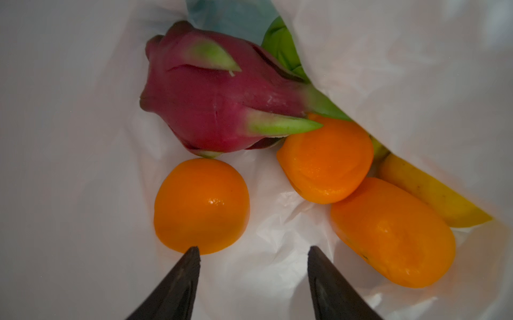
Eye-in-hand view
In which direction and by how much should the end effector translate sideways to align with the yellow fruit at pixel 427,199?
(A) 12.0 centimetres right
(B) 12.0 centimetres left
A
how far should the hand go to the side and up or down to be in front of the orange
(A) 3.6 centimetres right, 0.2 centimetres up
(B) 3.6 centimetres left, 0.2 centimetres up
B
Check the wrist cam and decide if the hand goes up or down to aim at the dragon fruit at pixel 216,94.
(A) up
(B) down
A
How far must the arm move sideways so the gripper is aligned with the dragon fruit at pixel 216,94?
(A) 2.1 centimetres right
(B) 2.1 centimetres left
B
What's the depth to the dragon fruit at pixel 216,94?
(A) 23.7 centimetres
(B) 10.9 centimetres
B
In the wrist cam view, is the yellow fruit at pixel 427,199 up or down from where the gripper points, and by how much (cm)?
0.7 centimetres up
